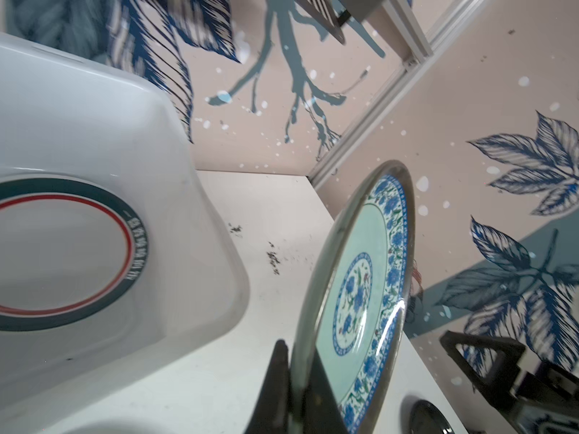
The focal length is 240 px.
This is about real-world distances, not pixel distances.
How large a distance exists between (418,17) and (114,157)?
62.1cm

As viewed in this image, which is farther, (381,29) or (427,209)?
(427,209)

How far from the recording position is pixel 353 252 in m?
0.13

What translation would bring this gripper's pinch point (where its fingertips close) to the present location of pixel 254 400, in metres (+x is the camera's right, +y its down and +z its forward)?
(-0.046, 0.171, 0.223)

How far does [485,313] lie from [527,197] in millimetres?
245

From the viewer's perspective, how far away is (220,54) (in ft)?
1.21

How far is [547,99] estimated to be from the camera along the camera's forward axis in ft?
1.43

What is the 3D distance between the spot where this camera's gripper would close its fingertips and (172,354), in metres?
0.12

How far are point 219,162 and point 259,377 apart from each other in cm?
39.6

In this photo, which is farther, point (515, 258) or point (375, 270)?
point (515, 258)

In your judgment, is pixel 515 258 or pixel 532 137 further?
pixel 515 258

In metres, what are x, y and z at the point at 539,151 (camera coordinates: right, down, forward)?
(0.472, -0.115, 0.449)

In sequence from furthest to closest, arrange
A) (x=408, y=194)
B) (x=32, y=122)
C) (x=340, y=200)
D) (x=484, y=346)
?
(x=340, y=200), (x=32, y=122), (x=484, y=346), (x=408, y=194)

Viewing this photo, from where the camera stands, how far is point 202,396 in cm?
28.9

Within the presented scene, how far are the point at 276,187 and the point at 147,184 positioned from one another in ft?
1.07

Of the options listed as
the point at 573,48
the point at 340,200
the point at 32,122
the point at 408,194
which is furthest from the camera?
the point at 340,200

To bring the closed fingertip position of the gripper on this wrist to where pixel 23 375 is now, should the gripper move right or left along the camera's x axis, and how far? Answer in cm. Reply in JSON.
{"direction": "left", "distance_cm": 23.2}

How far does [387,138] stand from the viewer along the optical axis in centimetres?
64.4

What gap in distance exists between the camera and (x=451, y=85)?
537 millimetres

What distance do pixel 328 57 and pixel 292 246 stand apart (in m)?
0.36

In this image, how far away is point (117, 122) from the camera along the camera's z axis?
0.32 meters

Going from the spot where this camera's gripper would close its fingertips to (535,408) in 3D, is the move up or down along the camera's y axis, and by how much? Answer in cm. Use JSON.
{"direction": "down", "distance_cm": 6.4}

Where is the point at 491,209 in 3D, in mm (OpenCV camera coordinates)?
(426, -16, 505)

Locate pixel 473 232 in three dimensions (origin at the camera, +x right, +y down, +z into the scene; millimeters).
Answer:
(406, 31, 532)

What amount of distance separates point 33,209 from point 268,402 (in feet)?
1.18

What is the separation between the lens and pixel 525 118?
0.46 meters

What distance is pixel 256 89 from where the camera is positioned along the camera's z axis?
1.477ft
